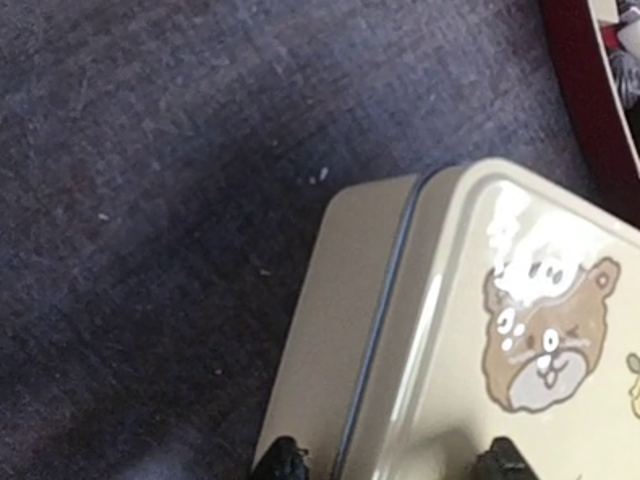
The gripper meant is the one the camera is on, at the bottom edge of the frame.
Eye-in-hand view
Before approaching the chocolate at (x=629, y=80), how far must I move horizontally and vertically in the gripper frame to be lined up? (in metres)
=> Aligning the claw with the chocolate at (x=629, y=80) in gripper coordinates takes 0.085 m to the right and 0.045 m up.
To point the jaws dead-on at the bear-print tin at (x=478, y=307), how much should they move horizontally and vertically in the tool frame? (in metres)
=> To center the bear-print tin at (x=478, y=307) on the tool axis, the gripper moves 0.015 m to the right and 0.028 m up.
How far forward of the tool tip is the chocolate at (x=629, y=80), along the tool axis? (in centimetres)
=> Ignoring sideways offset, the chocolate at (x=629, y=80) is ahead of the fingertips along the gripper's pointing direction by 11.9 cm.
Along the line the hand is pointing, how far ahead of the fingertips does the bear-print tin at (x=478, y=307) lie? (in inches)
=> Counting only the direction the gripper points, the bear-print tin at (x=478, y=307) is ahead of the jaw tips by 0.5 in.
